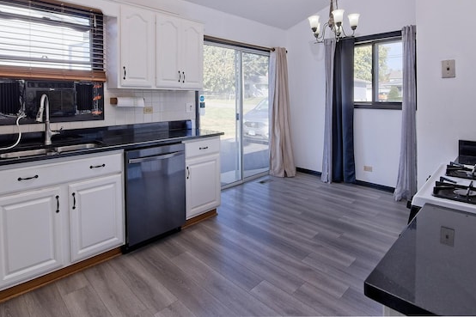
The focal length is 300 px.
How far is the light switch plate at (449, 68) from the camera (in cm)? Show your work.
Edge pixels: (448, 59), (448, 78)
Actual span ≈ 13.1 cm
Apparent span = 78 - 59 = 19 px
Depth = focal length * actual span / apparent span = 300 * 13.1 / 19 = 206.8 cm
